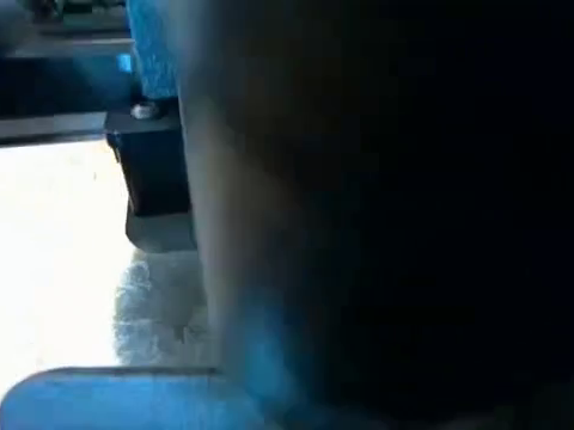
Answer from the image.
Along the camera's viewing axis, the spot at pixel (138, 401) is 3.5 centimeters out.
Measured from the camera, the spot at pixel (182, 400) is 3.5 centimeters away.
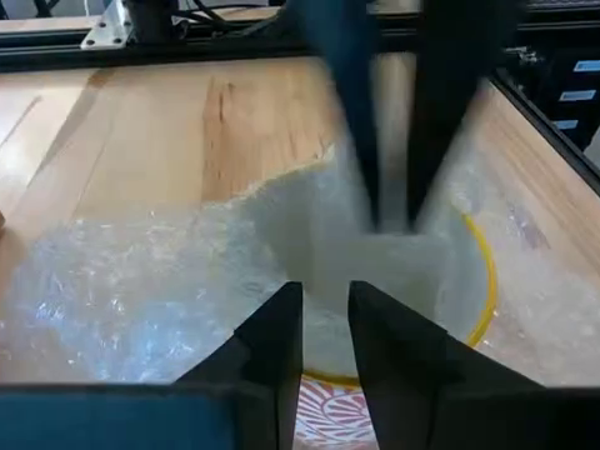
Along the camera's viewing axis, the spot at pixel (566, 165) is 33.3 centimeters out.
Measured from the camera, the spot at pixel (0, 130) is 35.9 centimeters away.
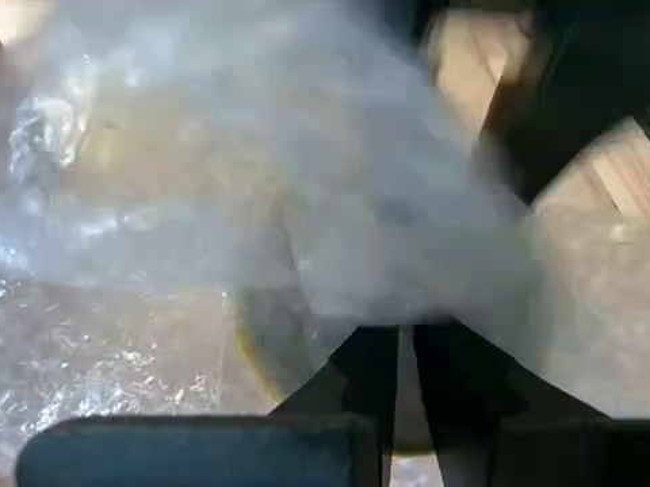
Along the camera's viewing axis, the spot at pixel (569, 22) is 6.4 centimeters out.
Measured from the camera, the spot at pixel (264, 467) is 3.5 centimeters away.
